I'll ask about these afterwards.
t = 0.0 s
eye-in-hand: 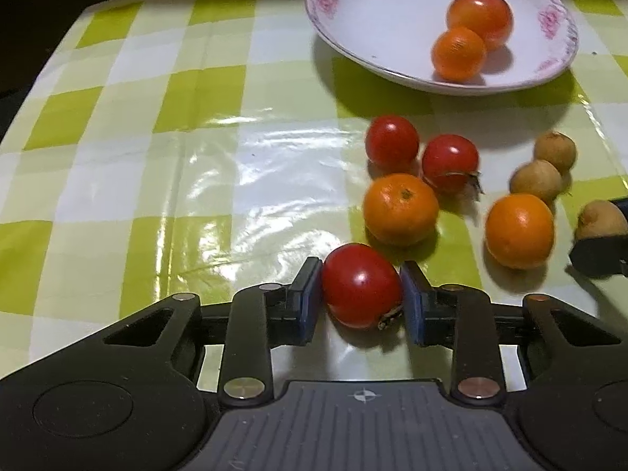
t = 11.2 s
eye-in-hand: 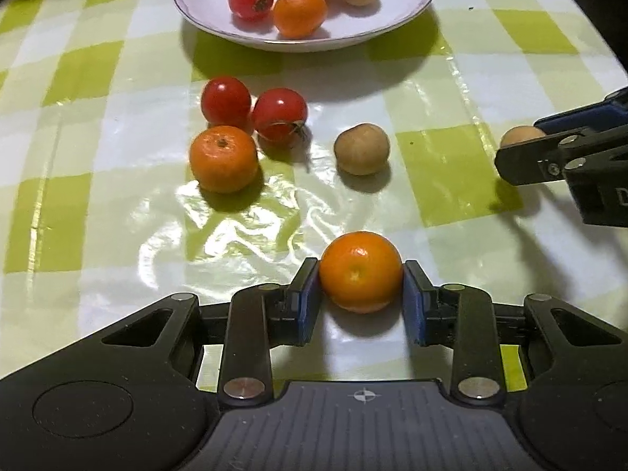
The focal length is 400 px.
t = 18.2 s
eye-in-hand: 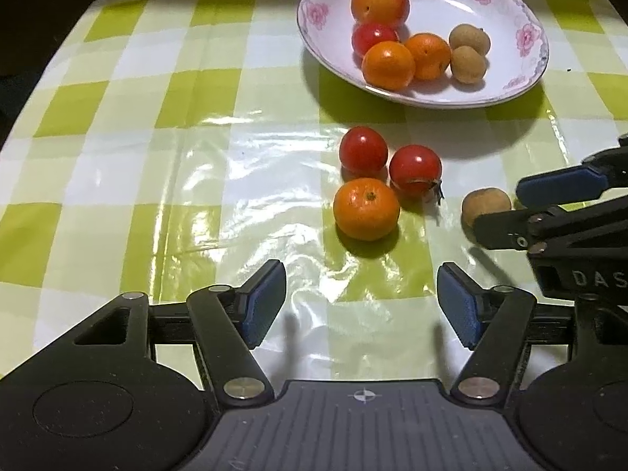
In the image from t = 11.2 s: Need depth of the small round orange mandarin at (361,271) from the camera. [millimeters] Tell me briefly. Somewhere near 136 millimetres.
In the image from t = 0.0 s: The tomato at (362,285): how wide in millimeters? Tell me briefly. I'd put it at 28 millimetres.
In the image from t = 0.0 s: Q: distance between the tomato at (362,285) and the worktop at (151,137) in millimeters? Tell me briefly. Roughly 160 millimetres in a straight line.
